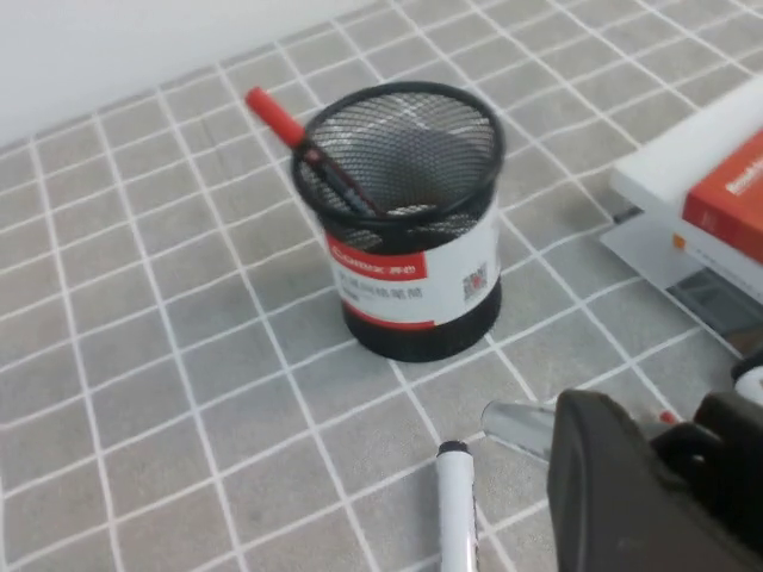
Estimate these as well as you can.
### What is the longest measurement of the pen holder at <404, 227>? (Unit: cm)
My estimate is 13.0 cm.

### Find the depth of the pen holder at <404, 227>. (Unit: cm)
I'd estimate 28.5 cm.

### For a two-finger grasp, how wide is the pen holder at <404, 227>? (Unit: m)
I'd put it at 0.075 m.

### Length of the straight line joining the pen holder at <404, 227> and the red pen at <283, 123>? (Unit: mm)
roughly 65 mm

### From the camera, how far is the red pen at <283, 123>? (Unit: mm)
Maybe 292 mm.

